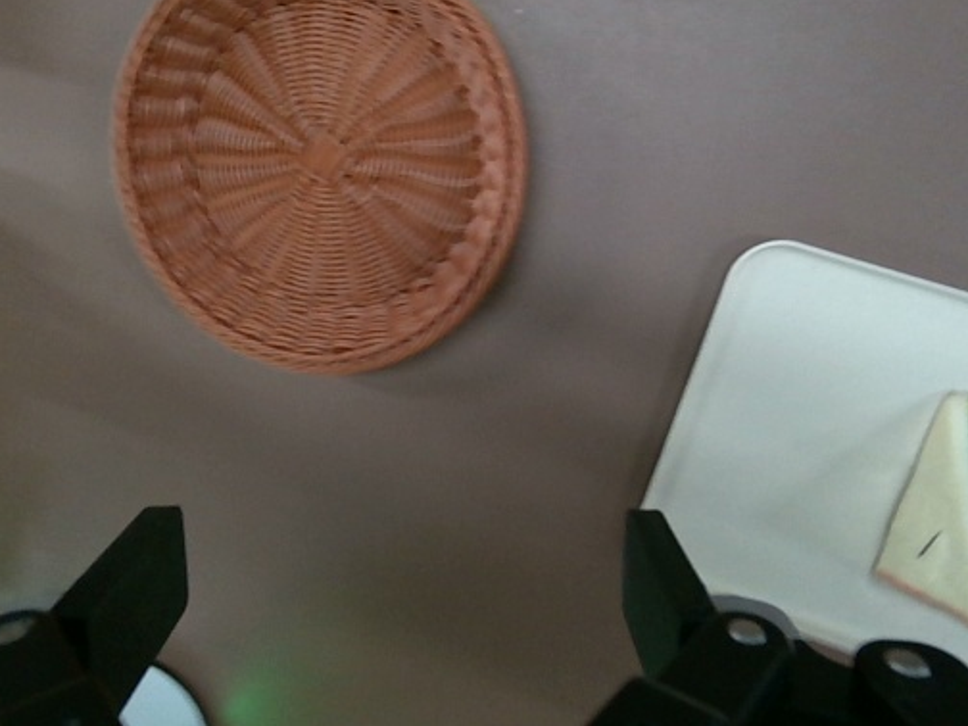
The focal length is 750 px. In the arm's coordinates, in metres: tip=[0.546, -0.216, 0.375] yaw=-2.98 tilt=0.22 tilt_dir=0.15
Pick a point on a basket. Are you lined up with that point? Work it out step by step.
Basket: at (321, 125)
Going straight down, the gripper lands at: (560, 266)
Gap right in the image ≈ -0.167 m
Gap up in the image ≈ 0.100 m
Image right, in the arm's axes = (cos(yaw), sin(yaw)) = (cos(-2.98), sin(-2.98)) = (-0.987, -0.161)
Image up, in the arm's axes = (-sin(yaw), cos(yaw)) = (0.161, -0.987)
Move = gap right × image right + gap up × image up = -0.167 × (-0.987, -0.161) + 0.100 × (0.161, -0.987) = (0.181, -0.072) m
New position = tip + move = (0.546, -0.216) + (0.181, -0.072) = (0.727, -0.288) m
Length of the move = √(0.181² + (-0.072)²) = 0.195 m
Lined up (within 0.02 m)? 0.195 ≥ 0.02, so no
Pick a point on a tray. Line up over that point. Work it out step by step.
Tray: at (830, 360)
Going straight down, the gripper lands at: (560, 266)
Gap right in the image ≈ 0.181 m
Gap up in the image ≈ -0.060 m
Image right, in the arm's axes = (cos(yaw), sin(yaw)) = (cos(-2.98), sin(-2.98)) = (-0.987, -0.161)
Image up, in the arm's axes = (-sin(yaw), cos(yaw)) = (0.161, -0.987)
Move = gap right × image right + gap up × image up = 0.181 × (-0.987, -0.161) + (-0.060) × (0.161, -0.987) = (-0.188, 0.030) m
New position = tip + move = (0.546, -0.216) + (-0.188, 0.030) = (0.358, -0.186) m
Length of the move = √((-0.188)² + 0.030²) = 0.190 m
Lined up before moving (within 0.02 m)? 0.190 ≥ 0.02, so no
